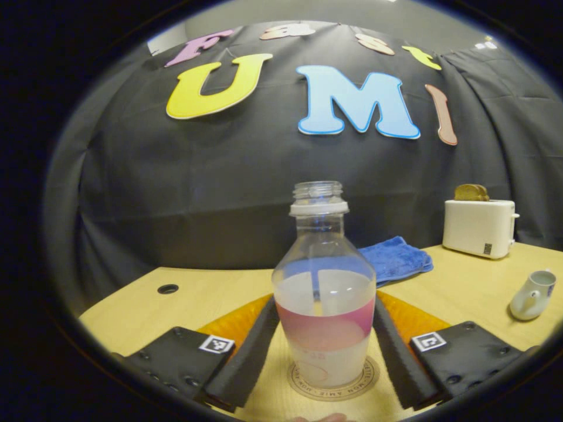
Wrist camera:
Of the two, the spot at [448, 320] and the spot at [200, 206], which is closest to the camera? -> the spot at [448, 320]
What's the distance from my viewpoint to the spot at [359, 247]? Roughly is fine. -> around 46 cm
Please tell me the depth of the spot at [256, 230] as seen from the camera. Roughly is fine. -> around 46 cm
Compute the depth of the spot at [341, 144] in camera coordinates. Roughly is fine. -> around 43 cm
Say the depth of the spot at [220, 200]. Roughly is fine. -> around 45 cm
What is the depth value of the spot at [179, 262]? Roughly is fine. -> around 49 cm
